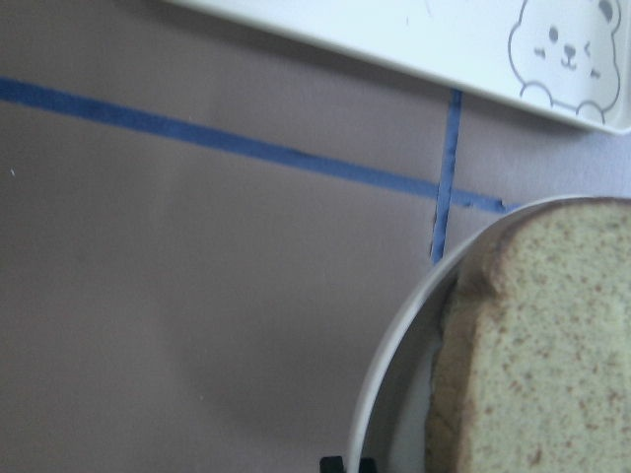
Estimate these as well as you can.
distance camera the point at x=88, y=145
23.2 cm
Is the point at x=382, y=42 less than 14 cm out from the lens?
No
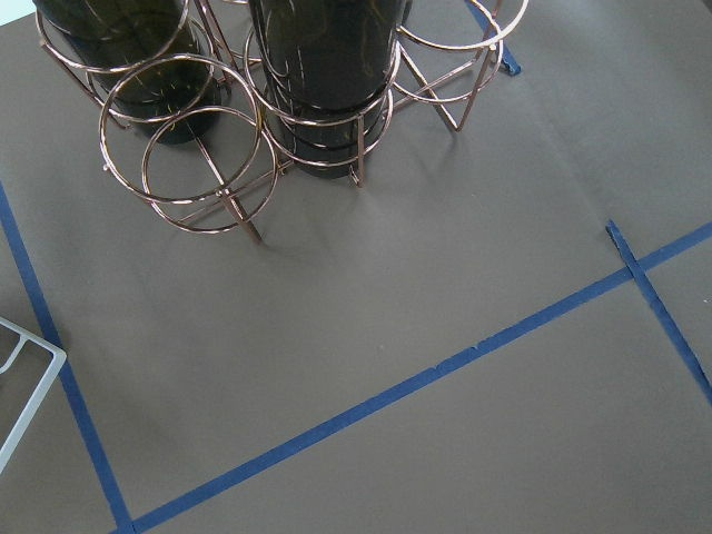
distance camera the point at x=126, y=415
35.8 cm
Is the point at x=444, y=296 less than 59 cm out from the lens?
Yes
